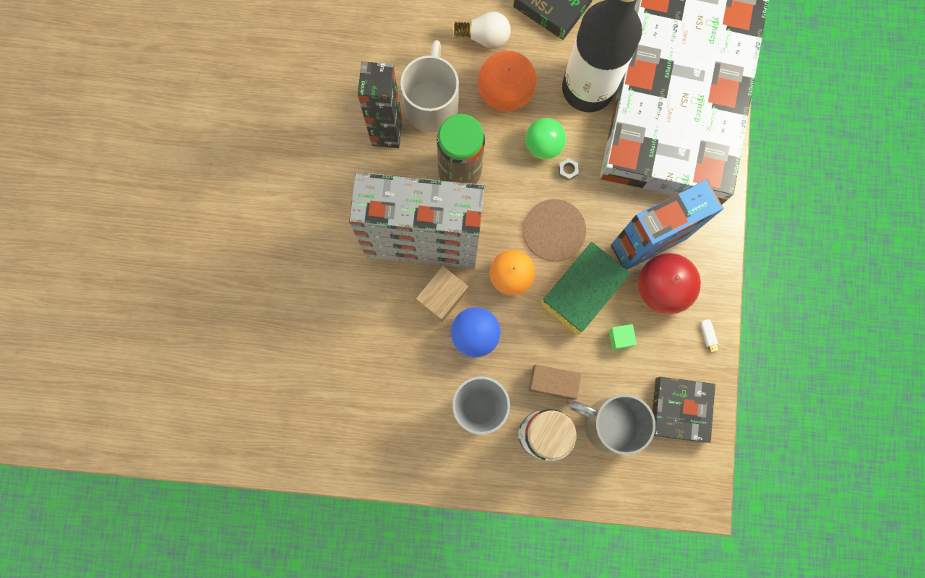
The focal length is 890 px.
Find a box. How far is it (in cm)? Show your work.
Position in the image: (380, 103)
Edges: (361, 107), (399, 101)
Span in the image = √((399 − 361)² + (107 − 101)²) = 38 px
True span ≈ 4.9 cm
Depth = focal length × true span / span in the image = 890 × 4.9 / 38 = 114.8 cm
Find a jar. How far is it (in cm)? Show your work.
Position in the image: (547, 435)
Edges: (518, 434), (576, 434)
Span in the image = 576 − 518 = 58 px
True span ≈ 7.4 cm
Depth = focal length × true span / span in the image = 890 × 7.4 / 58 = 113.6 cm
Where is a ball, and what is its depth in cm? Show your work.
Position in the image: (475, 332)
Edges: (475, 307), (475, 357)
Span in the image = 357 − 307 = 50 px
True span ≈ 6.5 cm
Depth = focal length × true span / span in the image = 890 × 6.5 / 50 = 115.7 cm
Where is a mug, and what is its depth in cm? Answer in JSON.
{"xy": [430, 91], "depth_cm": 126.7}
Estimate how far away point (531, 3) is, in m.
1.263
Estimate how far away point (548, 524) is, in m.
2.013
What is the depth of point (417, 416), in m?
1.197
